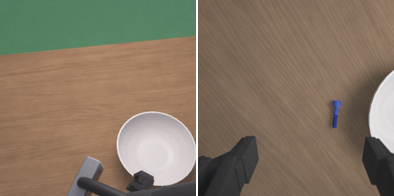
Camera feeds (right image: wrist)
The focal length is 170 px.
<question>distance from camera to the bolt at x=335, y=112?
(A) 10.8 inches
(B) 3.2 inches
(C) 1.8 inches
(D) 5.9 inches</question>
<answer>A</answer>
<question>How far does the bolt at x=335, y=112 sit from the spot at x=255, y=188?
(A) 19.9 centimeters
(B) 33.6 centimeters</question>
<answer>A</answer>
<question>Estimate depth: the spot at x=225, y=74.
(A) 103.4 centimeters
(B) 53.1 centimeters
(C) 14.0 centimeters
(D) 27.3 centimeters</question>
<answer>D</answer>
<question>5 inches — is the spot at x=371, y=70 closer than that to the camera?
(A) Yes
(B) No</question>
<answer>B</answer>
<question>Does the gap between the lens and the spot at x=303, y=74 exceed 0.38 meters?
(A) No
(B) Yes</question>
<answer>A</answer>
